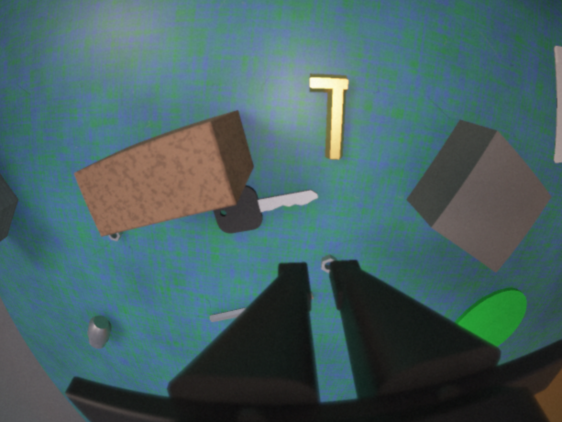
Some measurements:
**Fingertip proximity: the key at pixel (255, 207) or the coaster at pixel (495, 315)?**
key

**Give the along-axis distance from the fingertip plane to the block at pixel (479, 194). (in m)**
0.029

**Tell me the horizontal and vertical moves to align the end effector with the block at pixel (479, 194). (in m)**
0.084 right, 0.018 up

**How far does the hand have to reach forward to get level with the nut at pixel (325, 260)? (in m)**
0.064

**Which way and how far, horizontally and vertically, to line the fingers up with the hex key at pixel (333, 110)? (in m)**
0.013 right, 0.051 up

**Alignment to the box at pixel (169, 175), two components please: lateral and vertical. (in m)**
0.055 left, 0.031 up

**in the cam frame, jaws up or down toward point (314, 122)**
up

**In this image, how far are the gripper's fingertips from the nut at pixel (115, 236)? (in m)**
0.148

